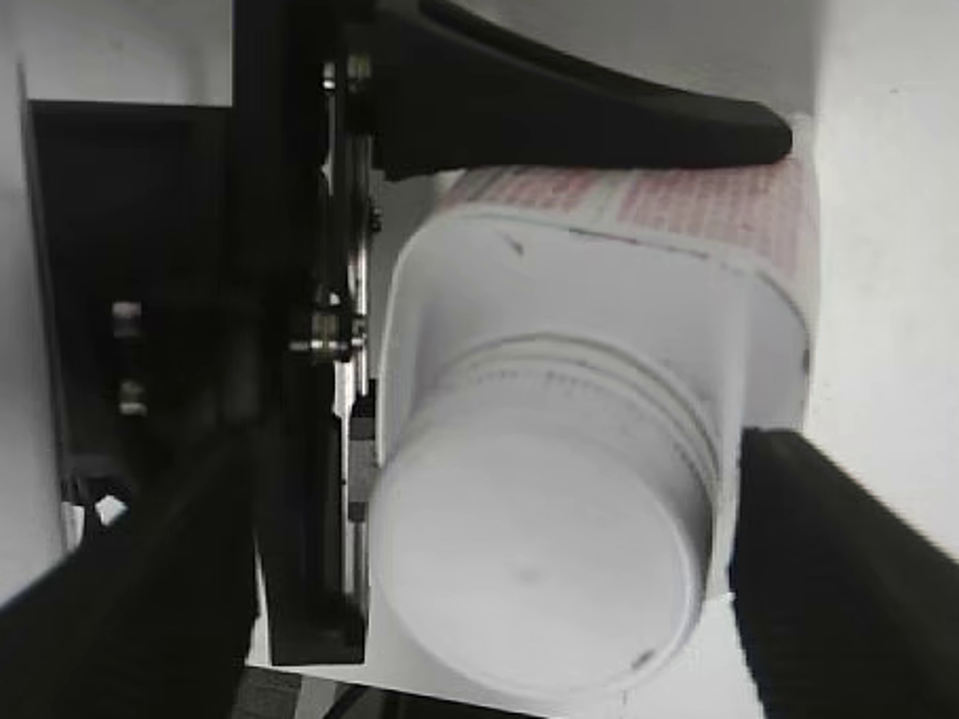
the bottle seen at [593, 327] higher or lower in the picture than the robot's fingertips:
Higher.
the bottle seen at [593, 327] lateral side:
Right.
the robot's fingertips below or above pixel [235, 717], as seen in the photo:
Above.
